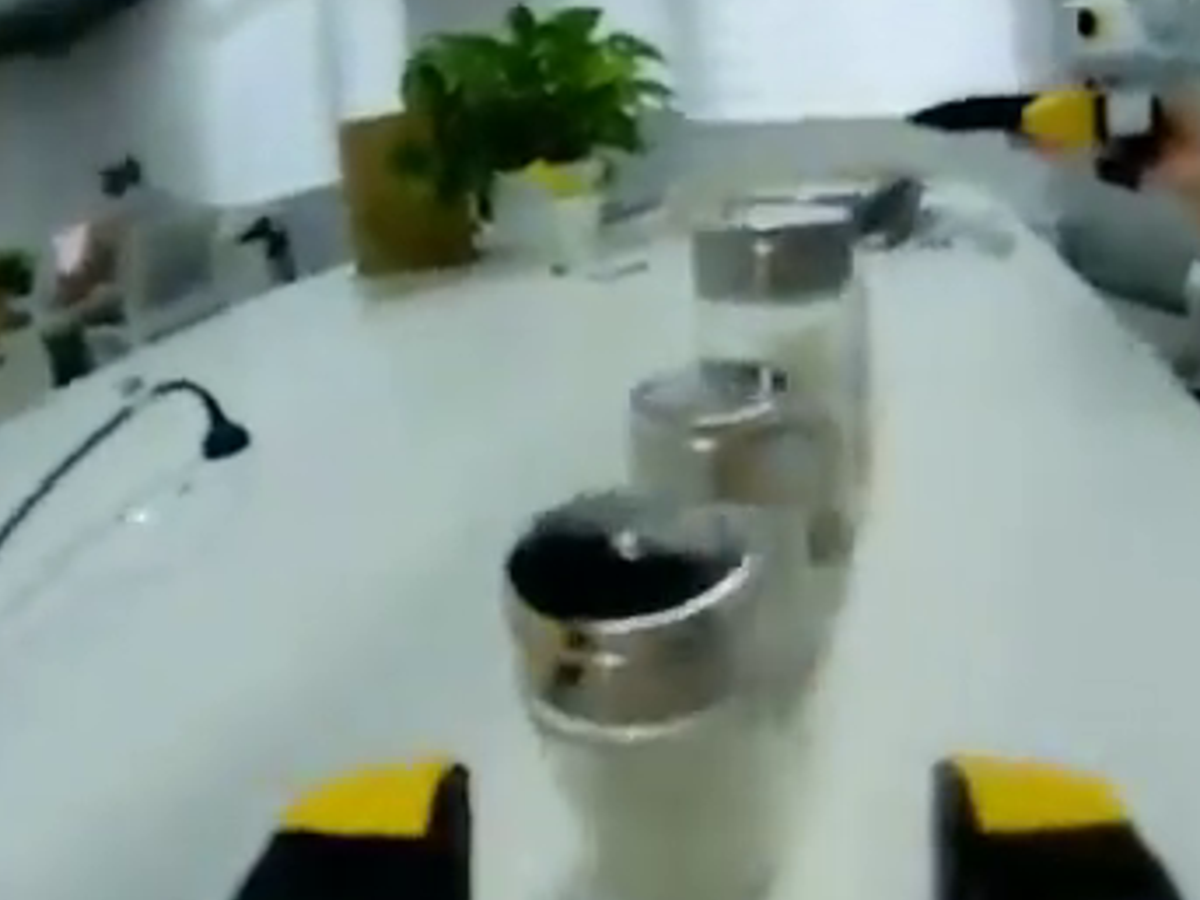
**Question:** Someone ordered these by distance from the lens, farthest first: the metal cap at x=781, y=253, then the potted plant at x=533, y=103. Is that correct or wrong?
**Answer:** wrong

**Question:** If this photo were flipped horizontally, which side of the potted plant at x=533, y=103 would the metal cap at x=781, y=253 appear on, right or left?
**Answer:** left

**Question:** Suppose the potted plant at x=533, y=103 was accidentally set down in the metal cap at x=781, y=253's spot. To return it, should it go left or right in this view?
**Answer:** left

**Question:** Relative to the metal cap at x=781, y=253, does the potted plant at x=533, y=103 belong to the background or the foreground of the shot?
**Answer:** the background

